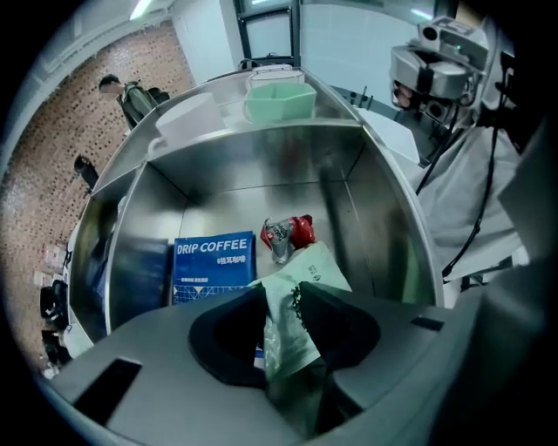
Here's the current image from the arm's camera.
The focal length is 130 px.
* **the red sachet camera range:** 12 centimetres
* **pixel of the drip coffee box:** 212,265
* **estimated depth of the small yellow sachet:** Not in the image
